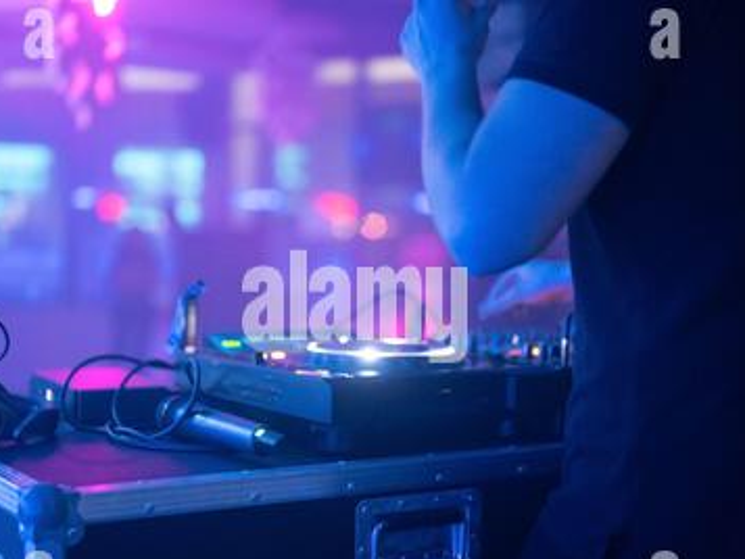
Operator: i need the depth for the microphone
Use meters. Digits only.
Robot: 2.29
Operator: Work out how far the surface at (370,509) is from the camera's viewpoint. Use meters. Digits only.
Robot: 2.25
Operator: How far does the surface at (599,393) lie from the point of view of this shot, in meters? Digits only.
Robot: 1.87
Operator: From where this photo was taken, how far away is the surface at (487,207), in meters? Digits only.
Robot: 1.81
Operator: depth of the surface at (593,159)
Use meters. Digits only.
Robot: 1.75
